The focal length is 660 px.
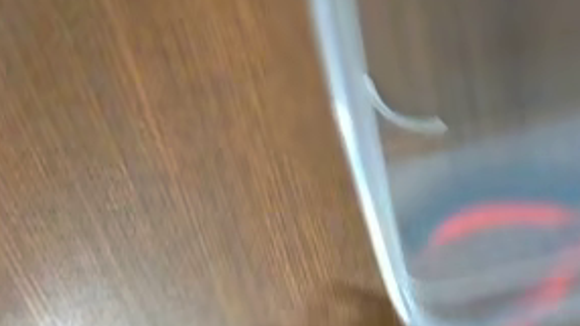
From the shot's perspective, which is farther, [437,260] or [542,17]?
[437,260]

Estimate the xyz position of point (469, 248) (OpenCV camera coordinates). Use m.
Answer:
(0.074, 0.035, 0.279)

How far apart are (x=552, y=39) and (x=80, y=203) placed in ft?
0.624

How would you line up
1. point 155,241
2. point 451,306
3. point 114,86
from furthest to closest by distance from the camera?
1. point 451,306
2. point 155,241
3. point 114,86

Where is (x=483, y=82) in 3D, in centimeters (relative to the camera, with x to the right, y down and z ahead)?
(7.4, -3.1, 25.2)

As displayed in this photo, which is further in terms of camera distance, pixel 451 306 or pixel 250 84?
pixel 451 306

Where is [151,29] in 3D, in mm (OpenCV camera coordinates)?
(-49, -48, 230)

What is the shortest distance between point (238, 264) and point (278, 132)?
0.191 ft

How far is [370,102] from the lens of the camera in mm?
250

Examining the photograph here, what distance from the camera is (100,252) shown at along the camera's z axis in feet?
0.853

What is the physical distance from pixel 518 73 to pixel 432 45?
36 mm

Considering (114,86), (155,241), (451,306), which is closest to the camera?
(114,86)

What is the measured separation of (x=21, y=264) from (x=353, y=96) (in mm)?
146

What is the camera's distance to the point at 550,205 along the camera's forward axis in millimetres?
276

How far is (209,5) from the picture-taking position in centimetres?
22.9

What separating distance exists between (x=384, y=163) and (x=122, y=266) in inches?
4.39

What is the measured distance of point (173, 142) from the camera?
247 mm

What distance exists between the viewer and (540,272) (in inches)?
11.34

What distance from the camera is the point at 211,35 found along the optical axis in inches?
9.18

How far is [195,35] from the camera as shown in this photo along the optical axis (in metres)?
0.233

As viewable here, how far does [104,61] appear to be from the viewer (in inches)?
9.14

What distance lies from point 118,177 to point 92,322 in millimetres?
67
